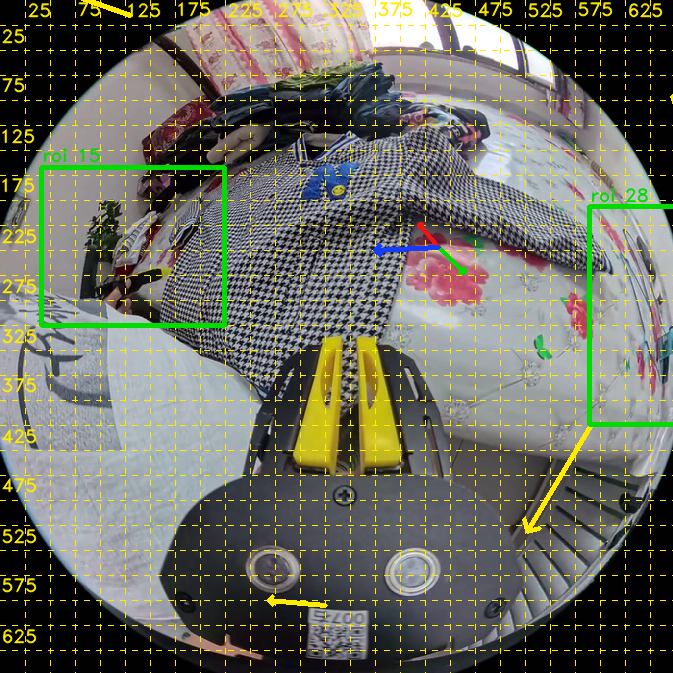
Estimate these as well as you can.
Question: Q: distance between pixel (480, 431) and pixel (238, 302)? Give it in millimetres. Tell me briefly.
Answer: Measured point to point, pixel (480, 431) and pixel (238, 302) are 461 mm apart.

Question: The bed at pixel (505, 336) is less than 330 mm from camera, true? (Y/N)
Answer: Y

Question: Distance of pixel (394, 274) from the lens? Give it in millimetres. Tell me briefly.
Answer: Relative to the camera, pixel (394, 274) sits at a depth of 286 mm.

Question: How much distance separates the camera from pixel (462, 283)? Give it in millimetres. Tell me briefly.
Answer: From the lens, pixel (462, 283) is about 260 mm away.

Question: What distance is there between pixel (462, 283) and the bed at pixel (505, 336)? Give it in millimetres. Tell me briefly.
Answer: The actual distance between pixel (462, 283) and the bed at pixel (505, 336) is close to 103 mm.

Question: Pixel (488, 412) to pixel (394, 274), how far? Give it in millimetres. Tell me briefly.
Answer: The real-world distance between pixel (488, 412) and pixel (394, 274) is approximately 243 mm.

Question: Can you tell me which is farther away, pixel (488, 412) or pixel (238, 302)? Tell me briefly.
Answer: Measured from the camera, the farther of pixel (488, 412) and pixel (238, 302) is pixel (238, 302).

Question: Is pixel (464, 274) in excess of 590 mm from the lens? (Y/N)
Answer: N

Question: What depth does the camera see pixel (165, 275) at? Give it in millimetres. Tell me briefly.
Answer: The camera is separated from pixel (165, 275) by 513 mm.

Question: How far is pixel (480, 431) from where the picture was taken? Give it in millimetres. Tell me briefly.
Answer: Seen from the camera, pixel (480, 431) lies at a depth of 212 mm.

